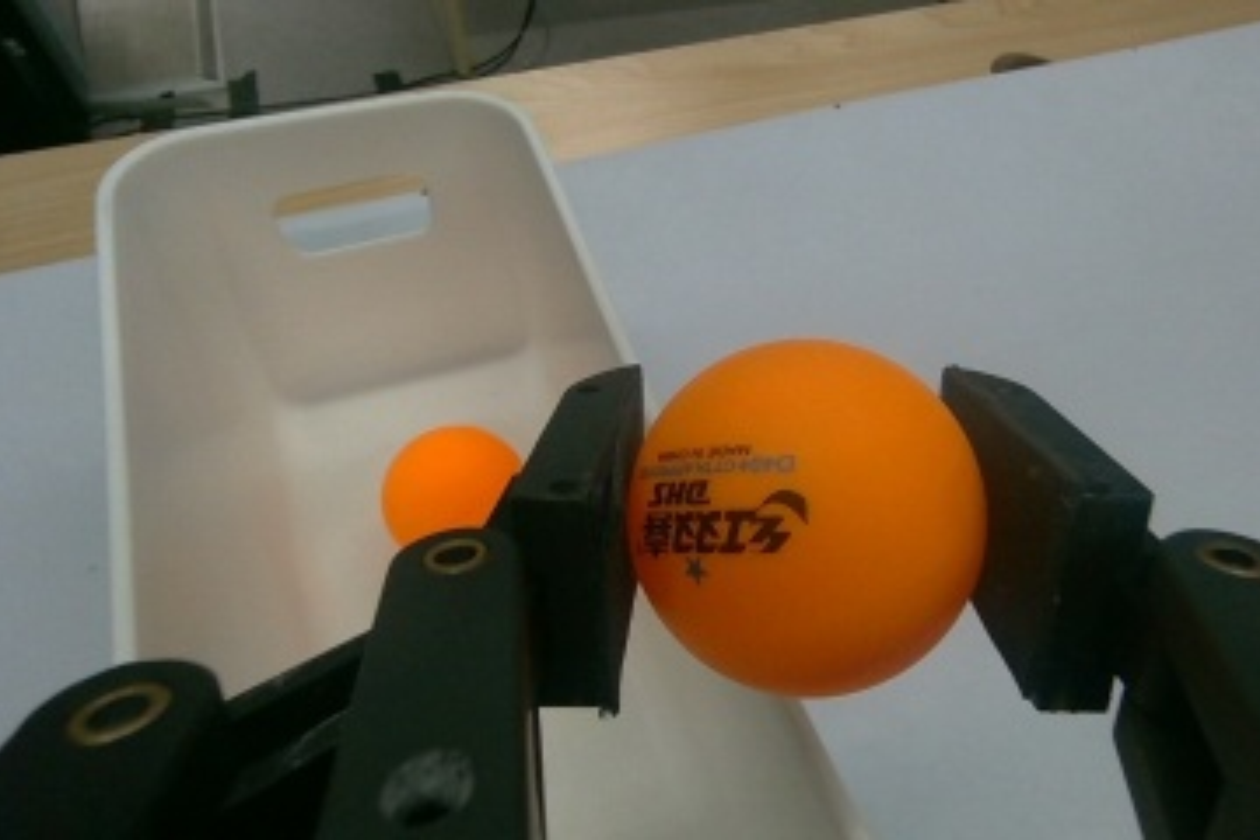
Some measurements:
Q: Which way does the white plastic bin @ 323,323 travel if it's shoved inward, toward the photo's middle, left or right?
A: right
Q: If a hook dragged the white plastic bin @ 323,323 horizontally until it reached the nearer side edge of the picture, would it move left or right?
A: left
